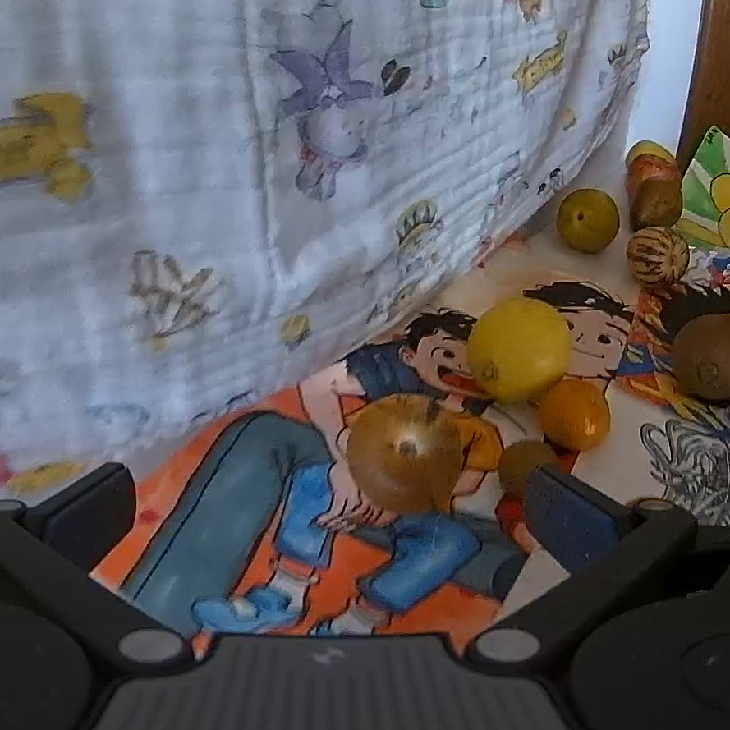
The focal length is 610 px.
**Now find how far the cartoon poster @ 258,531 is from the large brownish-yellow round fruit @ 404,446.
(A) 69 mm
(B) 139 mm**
A

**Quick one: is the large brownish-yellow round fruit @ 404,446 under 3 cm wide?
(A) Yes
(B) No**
B

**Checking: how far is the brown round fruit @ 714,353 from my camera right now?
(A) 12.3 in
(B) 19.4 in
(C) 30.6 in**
A

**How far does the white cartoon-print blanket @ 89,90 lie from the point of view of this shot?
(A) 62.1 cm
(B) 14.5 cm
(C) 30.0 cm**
B

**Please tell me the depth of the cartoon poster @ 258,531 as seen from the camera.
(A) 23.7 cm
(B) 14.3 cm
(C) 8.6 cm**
A

